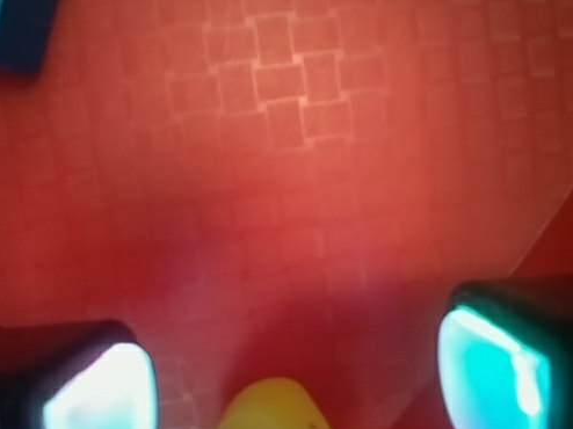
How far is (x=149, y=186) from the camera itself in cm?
7.2

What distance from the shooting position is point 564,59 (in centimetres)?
7.8

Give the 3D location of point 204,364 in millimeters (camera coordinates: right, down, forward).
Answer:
(-17, 30, 78)

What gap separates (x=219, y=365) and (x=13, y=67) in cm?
6.6

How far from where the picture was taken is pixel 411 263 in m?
0.080

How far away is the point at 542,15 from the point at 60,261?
11.2 cm

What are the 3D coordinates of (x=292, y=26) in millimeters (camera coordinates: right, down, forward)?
(1, -36, 71)

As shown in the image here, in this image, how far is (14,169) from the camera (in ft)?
0.227

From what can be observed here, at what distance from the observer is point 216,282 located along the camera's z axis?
76mm

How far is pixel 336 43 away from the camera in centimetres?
7.3

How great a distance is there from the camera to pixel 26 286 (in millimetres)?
72

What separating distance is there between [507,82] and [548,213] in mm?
31

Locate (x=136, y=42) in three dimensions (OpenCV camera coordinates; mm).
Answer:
(-28, -31, 69)

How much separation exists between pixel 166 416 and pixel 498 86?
98 millimetres

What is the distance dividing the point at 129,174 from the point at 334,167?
3.9 cm

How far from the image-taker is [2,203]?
0.229 ft

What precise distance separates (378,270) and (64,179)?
0.210 ft

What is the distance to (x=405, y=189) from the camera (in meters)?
0.078
